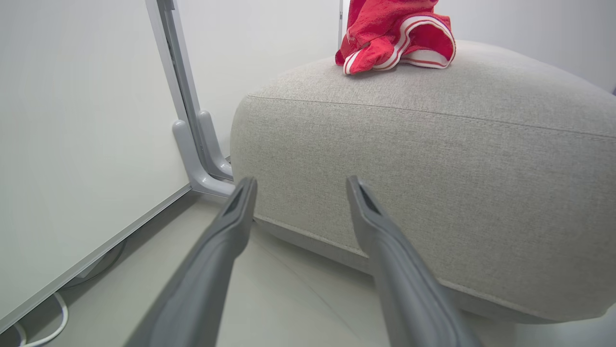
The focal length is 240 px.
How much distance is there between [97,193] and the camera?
0.418 m

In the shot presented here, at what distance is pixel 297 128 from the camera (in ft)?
1.056

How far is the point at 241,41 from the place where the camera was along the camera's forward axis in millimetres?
684

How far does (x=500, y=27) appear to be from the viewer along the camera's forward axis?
0.936 meters

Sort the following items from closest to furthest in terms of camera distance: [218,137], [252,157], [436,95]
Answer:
[436,95]
[252,157]
[218,137]

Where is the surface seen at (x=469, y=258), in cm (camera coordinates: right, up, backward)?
(19.1, -10.8, -27.3)

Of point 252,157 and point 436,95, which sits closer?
point 436,95

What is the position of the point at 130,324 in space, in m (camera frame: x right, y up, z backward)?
(-0.306, -0.273, -0.389)

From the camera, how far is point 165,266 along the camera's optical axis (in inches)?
19.26

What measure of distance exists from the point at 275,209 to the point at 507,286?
326 mm

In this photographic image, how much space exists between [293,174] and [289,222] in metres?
0.100

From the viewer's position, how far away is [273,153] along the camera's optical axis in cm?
35.1

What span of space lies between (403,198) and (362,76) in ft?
0.573

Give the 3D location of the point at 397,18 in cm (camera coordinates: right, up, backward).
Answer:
(12.3, 20.4, -31.8)

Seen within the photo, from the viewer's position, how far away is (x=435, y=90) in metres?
0.272

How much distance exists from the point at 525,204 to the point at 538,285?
10.6 cm

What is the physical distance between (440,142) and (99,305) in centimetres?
62.1

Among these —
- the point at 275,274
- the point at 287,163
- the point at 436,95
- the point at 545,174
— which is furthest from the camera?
the point at 275,274

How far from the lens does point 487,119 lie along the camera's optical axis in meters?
0.235

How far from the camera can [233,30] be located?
0.646m

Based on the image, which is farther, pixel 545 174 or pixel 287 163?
pixel 287 163

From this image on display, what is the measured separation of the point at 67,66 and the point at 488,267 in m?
0.649
